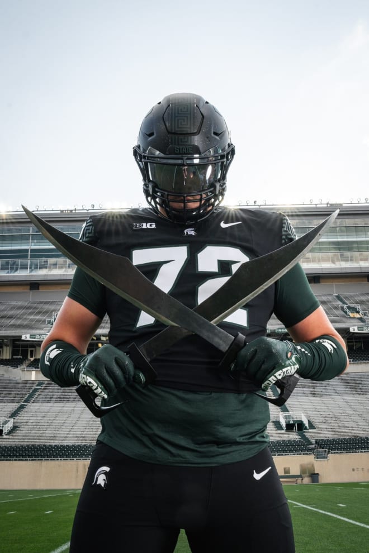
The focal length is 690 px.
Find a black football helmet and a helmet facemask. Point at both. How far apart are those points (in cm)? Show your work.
Black football helmet: pixel (183, 157), depth ≈ 174.7 cm
Helmet facemask: pixel (184, 183), depth ≈ 176.3 cm
Offset in the image plane ≈ 6.3 cm
Depth offset = 176.3 - 174.7 = 1.6 cm
Total distance = √(offset in the image plane² + depth offset²) = √(6.3² + 1.6²) = 6.5 cm
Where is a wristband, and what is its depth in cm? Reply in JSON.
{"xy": [321, 358], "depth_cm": 167.0}
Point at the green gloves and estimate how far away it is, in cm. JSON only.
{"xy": [268, 361], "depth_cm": 150.4}
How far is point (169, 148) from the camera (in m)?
1.771
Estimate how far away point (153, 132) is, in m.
1.816
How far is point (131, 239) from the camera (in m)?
1.809
